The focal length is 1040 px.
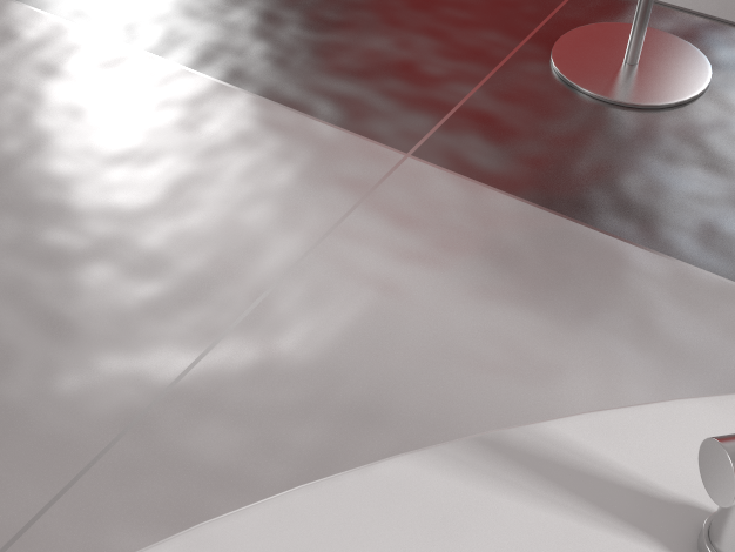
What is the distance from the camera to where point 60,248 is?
2.19m

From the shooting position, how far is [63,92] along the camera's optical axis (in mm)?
2630

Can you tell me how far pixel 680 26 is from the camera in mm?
3003

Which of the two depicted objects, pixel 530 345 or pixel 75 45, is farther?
pixel 75 45

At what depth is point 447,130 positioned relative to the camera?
2.58 m

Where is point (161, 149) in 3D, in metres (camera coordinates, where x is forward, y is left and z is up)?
(2.47, 0.50, 0.30)

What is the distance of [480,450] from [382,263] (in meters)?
1.46

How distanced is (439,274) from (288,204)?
0.39m

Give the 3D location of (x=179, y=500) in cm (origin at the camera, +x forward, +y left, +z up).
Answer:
(175, 32, -38)

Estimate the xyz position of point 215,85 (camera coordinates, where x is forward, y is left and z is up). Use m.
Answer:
(2.68, 0.40, 0.50)

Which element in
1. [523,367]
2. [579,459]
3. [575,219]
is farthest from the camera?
[575,219]

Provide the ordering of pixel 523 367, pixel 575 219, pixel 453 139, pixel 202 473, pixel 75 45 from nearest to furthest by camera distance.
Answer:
pixel 202 473 → pixel 523 367 → pixel 575 219 → pixel 453 139 → pixel 75 45

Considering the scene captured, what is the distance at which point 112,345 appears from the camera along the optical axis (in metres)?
2.00

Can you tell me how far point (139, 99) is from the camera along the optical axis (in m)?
2.62

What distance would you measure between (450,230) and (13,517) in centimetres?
109

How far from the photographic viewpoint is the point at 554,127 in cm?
261

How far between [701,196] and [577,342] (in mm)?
591

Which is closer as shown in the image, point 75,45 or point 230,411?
point 230,411

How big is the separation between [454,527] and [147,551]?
0.67 feet

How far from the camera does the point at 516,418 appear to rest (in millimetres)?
1922

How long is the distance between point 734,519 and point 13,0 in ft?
9.17

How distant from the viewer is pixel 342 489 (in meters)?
0.73

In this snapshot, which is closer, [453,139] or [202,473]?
[202,473]
